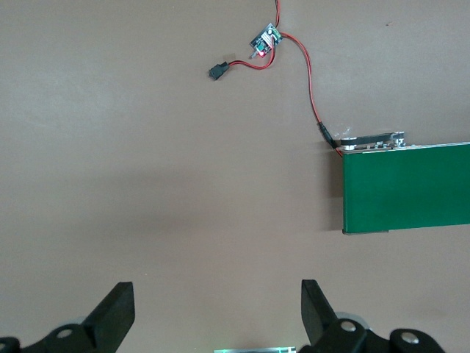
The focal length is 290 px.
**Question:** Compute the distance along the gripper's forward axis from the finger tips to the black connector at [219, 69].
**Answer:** 38.3 cm.

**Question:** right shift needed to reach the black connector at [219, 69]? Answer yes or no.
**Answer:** No.

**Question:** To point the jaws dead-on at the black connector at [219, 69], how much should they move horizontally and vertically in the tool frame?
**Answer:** Left: 2.4 cm; up: 23.3 cm.

